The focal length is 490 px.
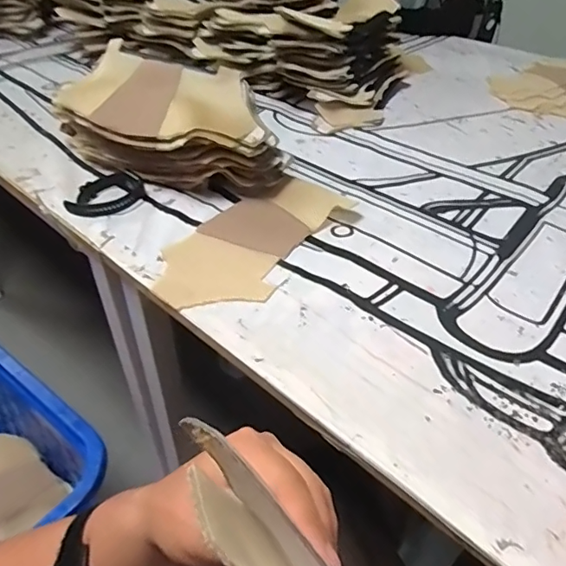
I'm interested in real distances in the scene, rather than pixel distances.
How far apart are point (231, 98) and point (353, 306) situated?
337 mm

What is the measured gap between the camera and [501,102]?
999mm

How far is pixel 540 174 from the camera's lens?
765mm

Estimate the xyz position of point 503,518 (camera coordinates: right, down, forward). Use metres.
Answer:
(0.163, 0.173, 0.371)

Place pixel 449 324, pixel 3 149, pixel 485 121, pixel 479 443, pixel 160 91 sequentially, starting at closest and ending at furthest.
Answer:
pixel 479 443 < pixel 449 324 < pixel 160 91 < pixel 3 149 < pixel 485 121

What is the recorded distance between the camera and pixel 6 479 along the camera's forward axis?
1030mm

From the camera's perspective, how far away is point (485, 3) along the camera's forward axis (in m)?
1.908

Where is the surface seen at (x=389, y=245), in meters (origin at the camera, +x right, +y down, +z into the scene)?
(0.136, -0.049, 0.615)

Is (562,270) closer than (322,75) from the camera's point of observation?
Yes

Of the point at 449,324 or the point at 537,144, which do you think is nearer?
the point at 449,324

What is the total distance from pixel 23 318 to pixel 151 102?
1.323m

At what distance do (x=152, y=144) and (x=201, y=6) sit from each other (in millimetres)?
535

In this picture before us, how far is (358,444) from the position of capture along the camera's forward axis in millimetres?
414

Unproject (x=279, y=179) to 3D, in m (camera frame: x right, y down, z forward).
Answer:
(-0.003, -0.148, 0.689)

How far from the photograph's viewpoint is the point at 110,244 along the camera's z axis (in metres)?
0.620

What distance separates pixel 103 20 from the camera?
1204 mm

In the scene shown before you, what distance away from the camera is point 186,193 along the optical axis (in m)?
0.715

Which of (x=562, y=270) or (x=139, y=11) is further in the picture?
(x=139, y=11)

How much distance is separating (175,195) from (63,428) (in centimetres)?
45.3

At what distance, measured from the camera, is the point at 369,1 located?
1013mm

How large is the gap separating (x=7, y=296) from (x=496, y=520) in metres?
1.784

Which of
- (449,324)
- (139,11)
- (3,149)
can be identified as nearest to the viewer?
(449,324)

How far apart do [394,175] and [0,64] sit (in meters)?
1.005
